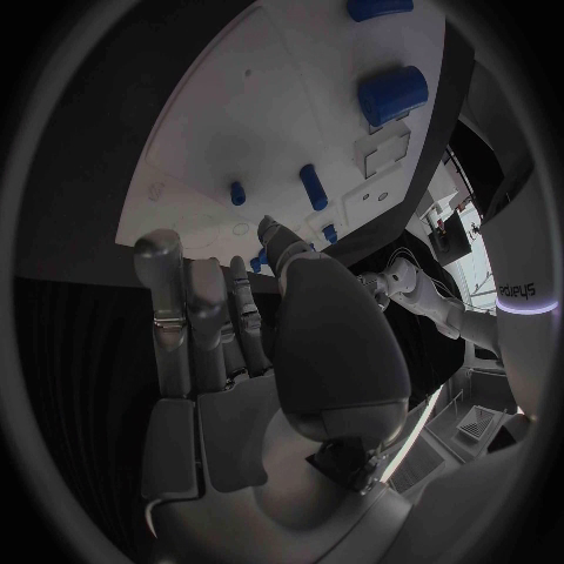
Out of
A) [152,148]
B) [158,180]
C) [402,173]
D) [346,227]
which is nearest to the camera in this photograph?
[152,148]

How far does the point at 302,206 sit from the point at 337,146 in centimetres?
7.5

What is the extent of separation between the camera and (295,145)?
0.373 ft

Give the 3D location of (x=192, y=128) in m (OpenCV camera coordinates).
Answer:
(-0.053, -0.076, 0.072)

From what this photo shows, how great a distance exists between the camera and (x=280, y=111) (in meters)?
0.085

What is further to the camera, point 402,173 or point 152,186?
point 402,173

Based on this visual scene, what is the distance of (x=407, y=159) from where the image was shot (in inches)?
6.74

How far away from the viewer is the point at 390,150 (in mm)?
134

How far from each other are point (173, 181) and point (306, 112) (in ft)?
0.378

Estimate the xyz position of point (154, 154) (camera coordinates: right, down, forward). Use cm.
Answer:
(-7.9, -6.6, 7.1)

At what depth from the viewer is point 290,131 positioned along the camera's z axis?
0.333ft

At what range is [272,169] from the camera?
12.8 centimetres

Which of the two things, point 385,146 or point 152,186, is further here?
point 385,146

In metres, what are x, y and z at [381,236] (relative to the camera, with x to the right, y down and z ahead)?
(0.369, -0.128, 0.488)

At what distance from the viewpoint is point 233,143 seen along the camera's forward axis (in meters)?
0.094

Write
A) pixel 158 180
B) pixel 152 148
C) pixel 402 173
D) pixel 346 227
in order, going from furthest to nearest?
1. pixel 346 227
2. pixel 402 173
3. pixel 158 180
4. pixel 152 148

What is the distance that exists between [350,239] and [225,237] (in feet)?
1.084

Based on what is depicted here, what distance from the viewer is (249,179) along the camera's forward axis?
0.420 feet

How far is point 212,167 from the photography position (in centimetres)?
10.3

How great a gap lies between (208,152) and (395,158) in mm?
210

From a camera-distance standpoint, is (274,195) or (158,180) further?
(274,195)

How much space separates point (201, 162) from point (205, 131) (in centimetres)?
2.1

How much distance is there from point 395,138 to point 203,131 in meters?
0.188
